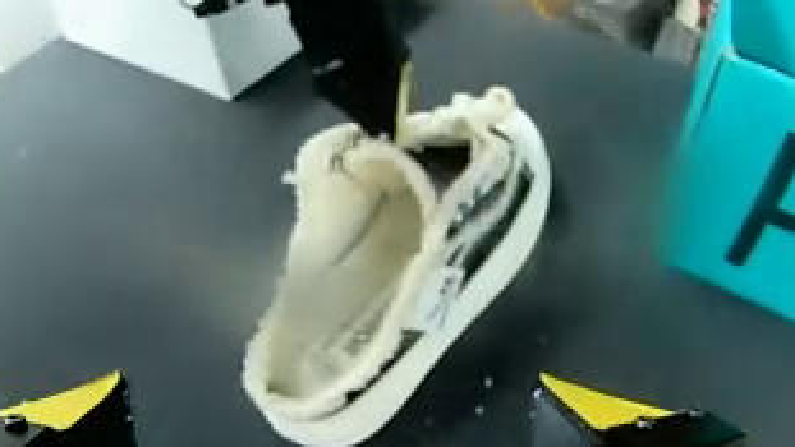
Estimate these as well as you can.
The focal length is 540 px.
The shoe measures 121mm across.
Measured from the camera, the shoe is 260mm away.
